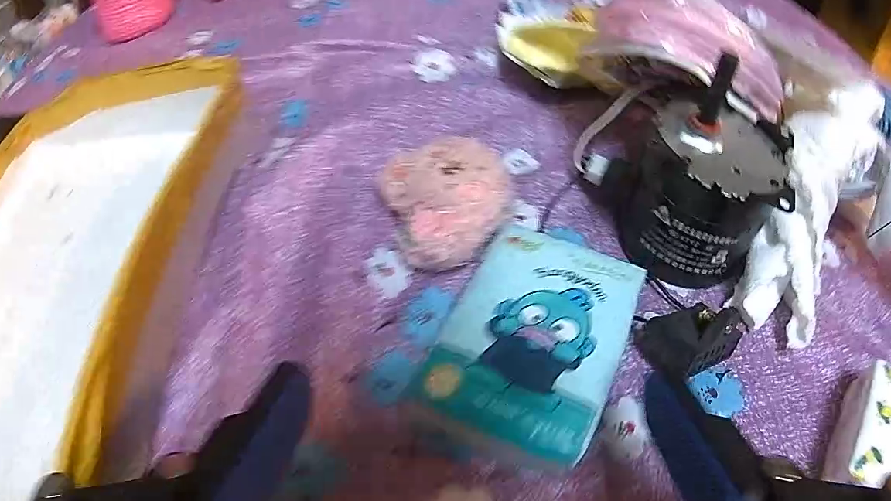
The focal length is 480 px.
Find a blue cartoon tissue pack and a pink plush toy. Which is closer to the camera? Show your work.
Blue cartoon tissue pack: pixel (529, 344), depth ≈ 13.9 cm
Pink plush toy: pixel (448, 198), depth ≈ 17.3 cm
Compare the depths: 13.9 < 17.3
Closer: blue cartoon tissue pack
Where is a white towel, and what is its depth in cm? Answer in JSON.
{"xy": [803, 198], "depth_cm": 16.4}
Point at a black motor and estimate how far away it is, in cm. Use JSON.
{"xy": [695, 190], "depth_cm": 15.0}
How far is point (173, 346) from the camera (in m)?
0.143
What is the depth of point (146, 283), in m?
0.126
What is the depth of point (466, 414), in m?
0.126
